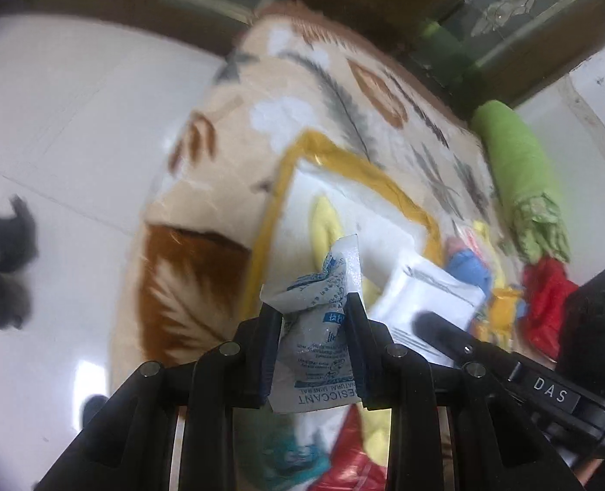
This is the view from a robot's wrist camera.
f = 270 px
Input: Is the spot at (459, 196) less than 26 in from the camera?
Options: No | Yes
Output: Yes
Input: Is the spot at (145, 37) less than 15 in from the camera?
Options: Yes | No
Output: No
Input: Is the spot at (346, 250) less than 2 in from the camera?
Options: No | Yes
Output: No
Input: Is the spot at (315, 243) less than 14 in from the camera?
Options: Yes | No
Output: Yes
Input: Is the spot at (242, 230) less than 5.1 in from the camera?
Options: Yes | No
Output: No
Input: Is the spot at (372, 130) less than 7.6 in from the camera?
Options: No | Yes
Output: No
